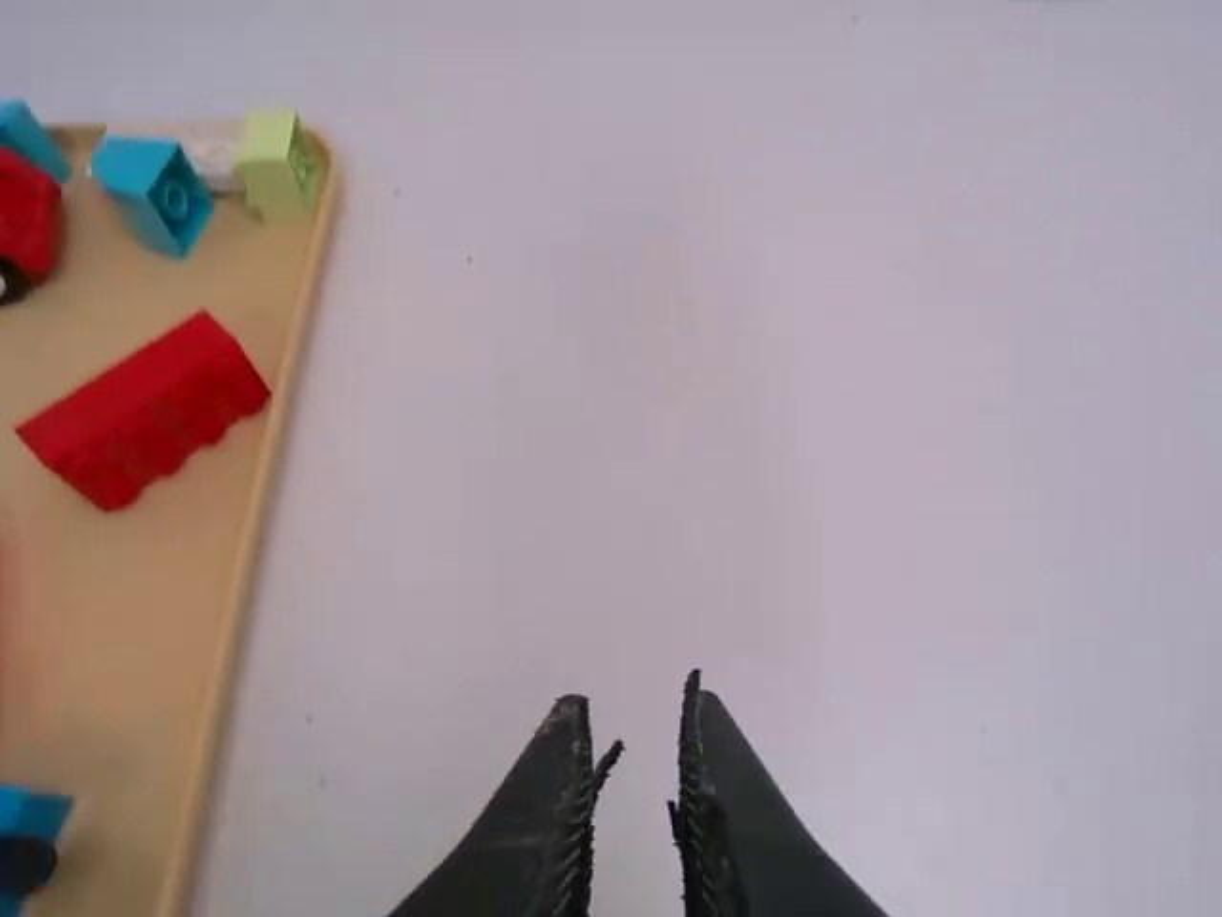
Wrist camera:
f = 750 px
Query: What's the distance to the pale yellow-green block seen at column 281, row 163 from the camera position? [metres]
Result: 0.289m
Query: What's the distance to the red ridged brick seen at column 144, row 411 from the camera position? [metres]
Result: 0.227m
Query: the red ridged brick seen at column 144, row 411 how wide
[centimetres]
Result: 3.7cm
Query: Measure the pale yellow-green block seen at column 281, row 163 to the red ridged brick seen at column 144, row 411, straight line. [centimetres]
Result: 11.9cm
